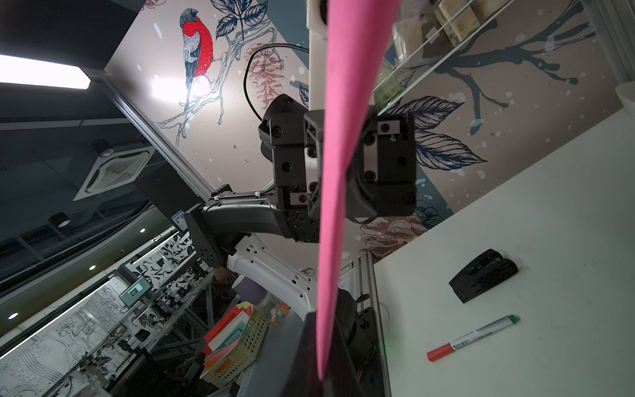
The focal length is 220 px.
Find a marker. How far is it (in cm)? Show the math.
Location: (474, 338)
Edge pixels: (427, 358), (518, 316)
Size in pixels = √((518 − 427)² + (358 − 316)²) = 100 px
Physical size ≈ 14.6 cm
Distance = focal length × physical size / size in pixels = 220 × 14.6 / 100 = 32.1 cm
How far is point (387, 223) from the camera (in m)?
0.71
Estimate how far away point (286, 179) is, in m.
0.17
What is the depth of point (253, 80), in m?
0.64
